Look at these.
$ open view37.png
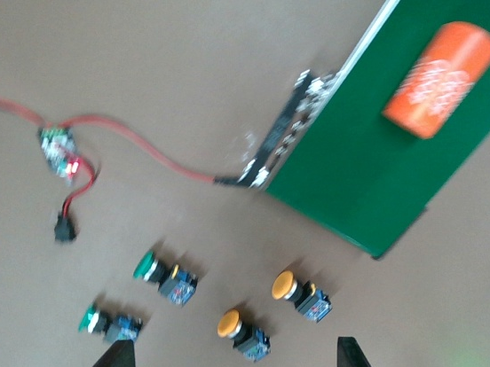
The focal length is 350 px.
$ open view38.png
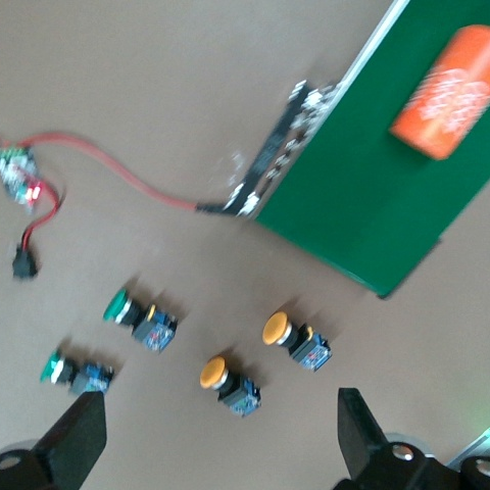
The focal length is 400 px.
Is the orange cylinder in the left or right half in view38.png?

Right.

